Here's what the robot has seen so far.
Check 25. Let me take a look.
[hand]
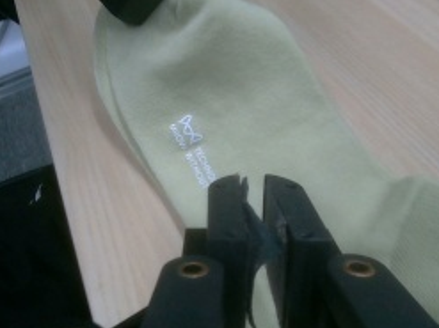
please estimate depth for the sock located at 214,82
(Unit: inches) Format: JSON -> {"value_in": 6.9}
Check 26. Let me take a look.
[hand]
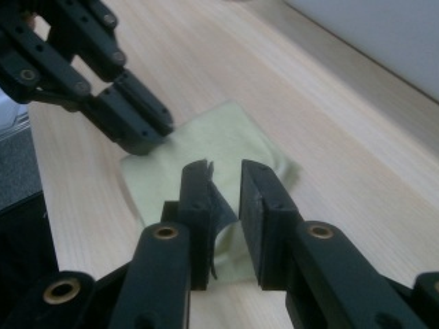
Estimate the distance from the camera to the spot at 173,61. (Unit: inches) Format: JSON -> {"value_in": 10.3}
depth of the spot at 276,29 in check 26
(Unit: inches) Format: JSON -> {"value_in": 10.5}
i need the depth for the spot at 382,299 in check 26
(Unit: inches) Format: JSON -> {"value_in": 1.9}
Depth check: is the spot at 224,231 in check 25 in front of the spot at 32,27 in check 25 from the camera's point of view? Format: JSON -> {"value": true}
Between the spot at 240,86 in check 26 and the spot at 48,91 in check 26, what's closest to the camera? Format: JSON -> {"value": "spot at 48,91 in check 26"}
